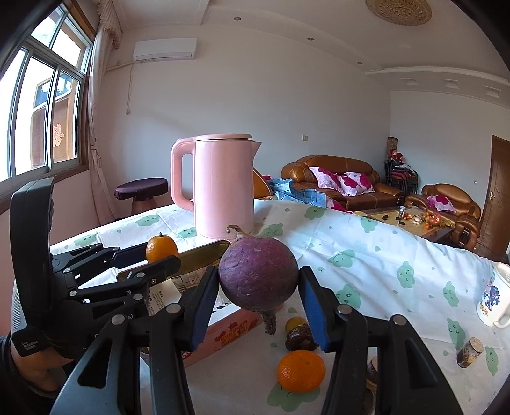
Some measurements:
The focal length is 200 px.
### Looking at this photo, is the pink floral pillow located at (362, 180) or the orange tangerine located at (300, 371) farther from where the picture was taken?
the pink floral pillow

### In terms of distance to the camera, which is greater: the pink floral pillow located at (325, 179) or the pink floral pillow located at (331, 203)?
the pink floral pillow located at (325, 179)

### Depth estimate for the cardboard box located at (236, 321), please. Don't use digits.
nineteen centimetres

